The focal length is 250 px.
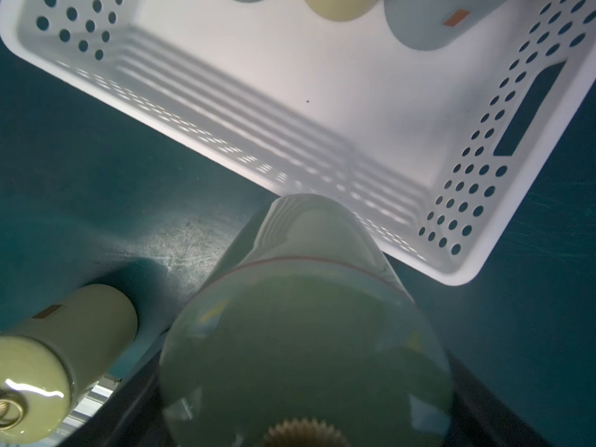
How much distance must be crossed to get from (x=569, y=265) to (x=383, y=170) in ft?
0.723

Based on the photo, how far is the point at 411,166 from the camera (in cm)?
24.7

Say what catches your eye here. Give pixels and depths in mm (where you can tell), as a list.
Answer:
- yellow canister (41, 348): 176 mm
- white perforated basket (474, 174): 210 mm
- green tea canister (305, 329)

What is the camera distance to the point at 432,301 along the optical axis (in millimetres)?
275

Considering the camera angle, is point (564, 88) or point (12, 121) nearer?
point (564, 88)

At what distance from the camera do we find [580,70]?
162 millimetres

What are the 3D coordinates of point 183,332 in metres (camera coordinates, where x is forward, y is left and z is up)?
(0.063, 0.029, -0.026)

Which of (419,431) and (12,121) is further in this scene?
(12,121)

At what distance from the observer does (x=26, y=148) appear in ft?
0.748

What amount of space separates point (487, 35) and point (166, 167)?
1.046ft

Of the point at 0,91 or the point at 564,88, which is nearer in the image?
the point at 564,88

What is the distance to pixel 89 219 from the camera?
9.58 inches

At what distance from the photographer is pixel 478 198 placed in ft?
0.642

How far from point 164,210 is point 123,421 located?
214 mm

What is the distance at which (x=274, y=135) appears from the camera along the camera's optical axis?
234mm

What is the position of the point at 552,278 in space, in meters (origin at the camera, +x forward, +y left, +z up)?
(0.274, -0.267, -0.053)

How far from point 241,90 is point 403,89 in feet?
0.495

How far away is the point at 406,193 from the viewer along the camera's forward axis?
0.824 ft
